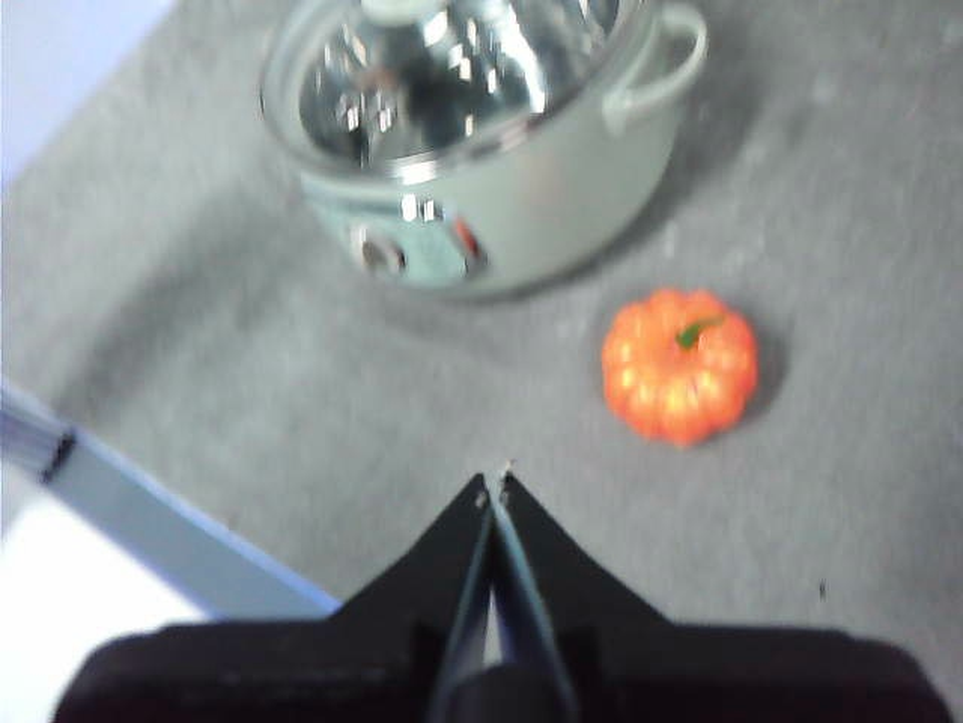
the pumpkin_width = 76 mm
more distant: the lid or the pot = the lid
